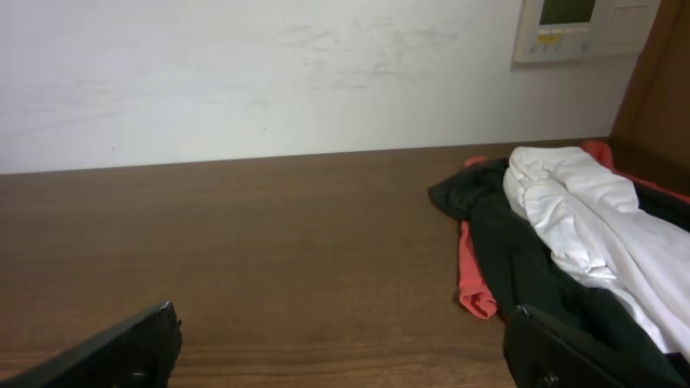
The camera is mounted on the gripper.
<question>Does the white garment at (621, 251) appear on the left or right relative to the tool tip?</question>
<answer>Right.</answer>
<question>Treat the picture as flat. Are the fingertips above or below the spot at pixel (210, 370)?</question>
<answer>Above.</answer>
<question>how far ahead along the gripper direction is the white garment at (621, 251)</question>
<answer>19.2 cm.</answer>
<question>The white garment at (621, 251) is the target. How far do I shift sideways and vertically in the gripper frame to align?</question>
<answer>25.1 cm right; 10.7 cm down.</answer>
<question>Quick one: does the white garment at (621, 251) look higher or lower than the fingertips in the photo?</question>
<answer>Higher.</answer>
